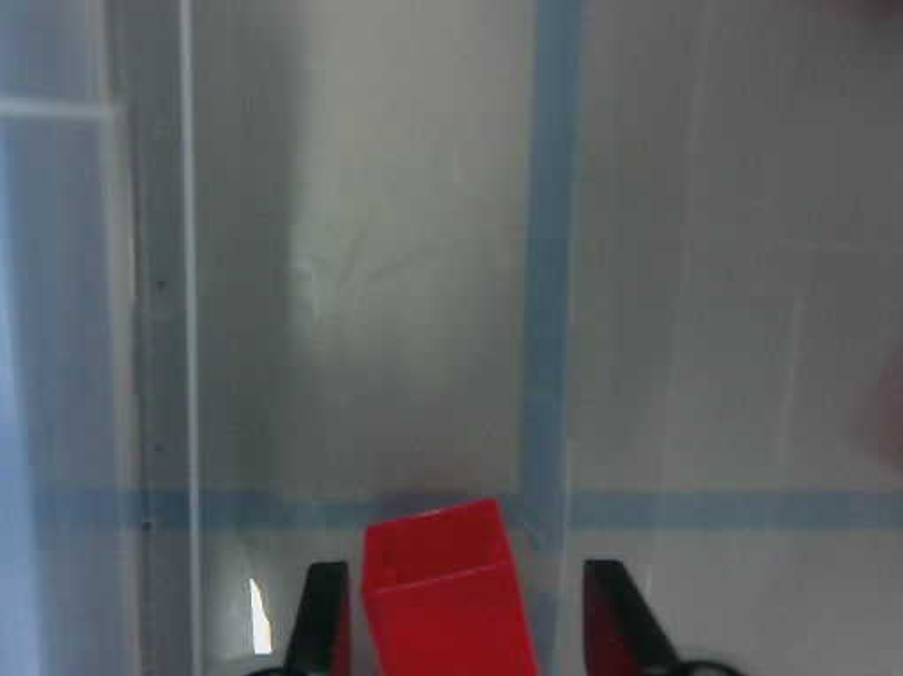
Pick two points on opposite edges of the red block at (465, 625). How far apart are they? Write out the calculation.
Actual size ≈ 3.1 cm
Endpoints: (374, 646), (524, 612)
Apparent size = √((524 − 374)² + (646 − 612)²) = 154 px
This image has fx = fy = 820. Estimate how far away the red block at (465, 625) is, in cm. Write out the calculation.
Distance = focal length × actual size ÷ apparent size = 820 × 3.1 ÷ 154 = 16.5 cm
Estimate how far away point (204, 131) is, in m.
0.179
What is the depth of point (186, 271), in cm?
18.5
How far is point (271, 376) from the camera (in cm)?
19.0
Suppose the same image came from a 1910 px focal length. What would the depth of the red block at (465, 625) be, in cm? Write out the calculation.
Distance = focal length × actual size ÷ apparent size = 1910 × 3.1 ÷ 154 = 38.4 cm
